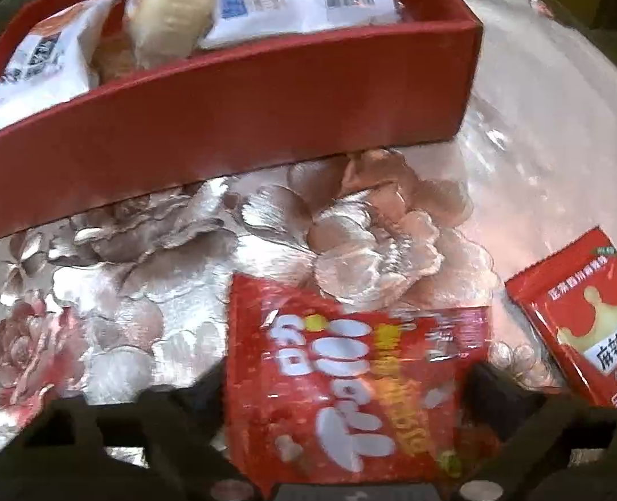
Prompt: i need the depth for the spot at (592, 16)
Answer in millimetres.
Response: 436 mm

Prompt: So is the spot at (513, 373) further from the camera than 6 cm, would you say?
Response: yes

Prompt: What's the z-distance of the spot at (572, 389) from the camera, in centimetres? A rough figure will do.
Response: 14 cm

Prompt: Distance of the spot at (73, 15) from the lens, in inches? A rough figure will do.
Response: 8 in

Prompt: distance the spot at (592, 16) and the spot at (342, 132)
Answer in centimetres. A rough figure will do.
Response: 54 cm

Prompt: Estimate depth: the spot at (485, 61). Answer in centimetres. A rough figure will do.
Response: 23 cm

